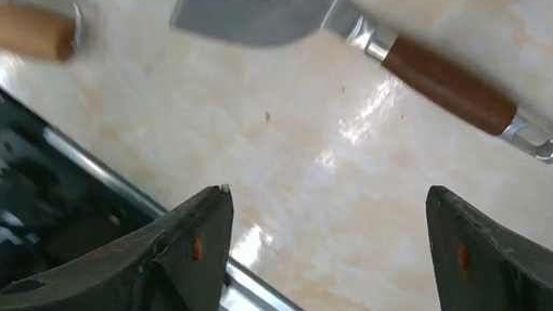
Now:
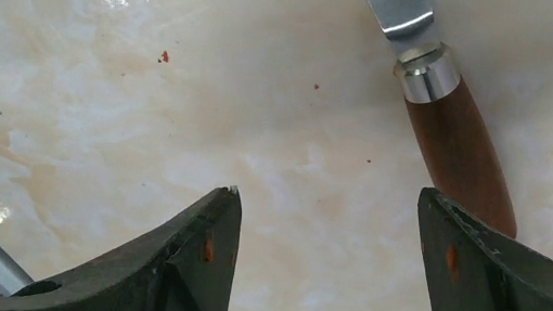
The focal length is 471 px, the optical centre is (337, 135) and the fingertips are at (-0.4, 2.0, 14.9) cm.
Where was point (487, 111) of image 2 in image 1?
[445, 44]
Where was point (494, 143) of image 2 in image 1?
[462, 61]
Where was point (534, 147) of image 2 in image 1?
[495, 49]
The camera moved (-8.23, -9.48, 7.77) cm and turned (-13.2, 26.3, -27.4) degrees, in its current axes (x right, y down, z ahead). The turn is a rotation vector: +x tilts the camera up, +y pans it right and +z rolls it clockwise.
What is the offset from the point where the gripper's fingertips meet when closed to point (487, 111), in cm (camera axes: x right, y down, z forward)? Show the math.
In image 1: (445, 44)
Lens distortion: small
Corrected for the turn = (445, 44) rotated by (13.2, -26.3, 27.4) degrees = (291, -58)
Shift in x = 291 - 487 = -196 px
Pixels from centre = 291 - 337 = -46 px
Depth = (focal length × move right - pixels from centre × move ahead) / shift = (471 × (-8.23) - (-46) × 7.77) / (-196) = (-3876.33 - (-357.42)) / (-196) = -3518.91 / (-196) = 18.0 cm
Right of the camera = (x - centre x) × depth / focal length = (487 - 337) × 18.0 / 471 = 5.7 cm
Down from the camera = (y - centre y) × depth / focal length = (111 - 135) × 18.0 / 471 = -0.9 cm
From the fingertips = (right, down, depth) - fingertips = (5.7, -0.9, 18.0) - (-0.4, 2.0, 14.9) = (6.1, -2.9, 3.1) cm
Is that point where the fingertips would close? no
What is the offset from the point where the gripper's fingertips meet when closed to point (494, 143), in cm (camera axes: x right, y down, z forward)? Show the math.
In image 1: (462, 61)
Lens distortion: small
Corrected for the turn = (462, 61) rotated by (13.2, -26.3, 27.4) degrees = (297, -33)
Shift in x = 297 - 494 = -197 px
Pixels from centre = 297 - 337 = -40 px
Depth = (focal length × move right - pixels from centre × move ahead) / shift = (471 × (-8.23) - (-40) × 7.77) / (-197) = (-3876.33 - (-310.8)) / (-197) = -3565.53 / (-197) = 18.1 cm
Right of the camera = (x - centre x) × depth / focal length = (494 - 337) × 18.1 / 471 = 6.0 cm
Down from the camera = (y - centre y) × depth / focal length = (143 - 135) × 18.1 / 471 = 0.3 cm
From the fingertips = (right, down, depth) - fingertips = (6.0, 0.3, 18.1) - (-0.4, 2.0, 14.9) = (6.4, -1.7, 3.2) cm
Is that point where the fingertips would close? no
